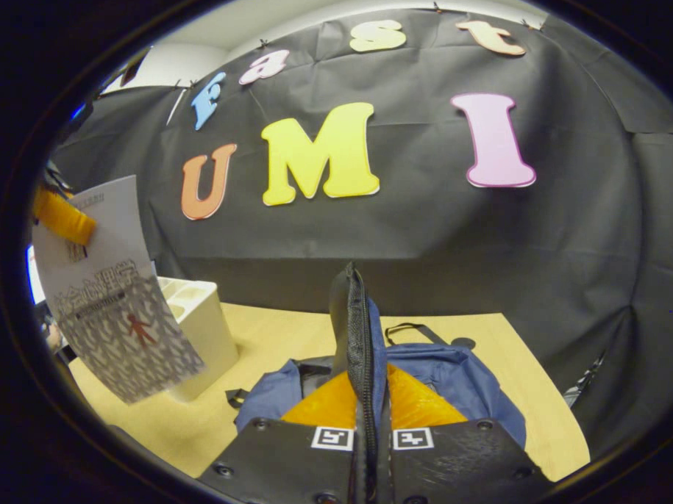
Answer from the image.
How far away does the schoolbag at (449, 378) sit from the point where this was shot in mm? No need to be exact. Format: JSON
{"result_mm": 290}

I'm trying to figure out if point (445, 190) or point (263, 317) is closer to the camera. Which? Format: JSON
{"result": "point (445, 190)"}

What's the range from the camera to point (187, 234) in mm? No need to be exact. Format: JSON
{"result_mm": 830}

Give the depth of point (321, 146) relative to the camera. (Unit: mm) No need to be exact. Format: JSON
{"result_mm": 621}

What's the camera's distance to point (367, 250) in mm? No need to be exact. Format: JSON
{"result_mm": 618}

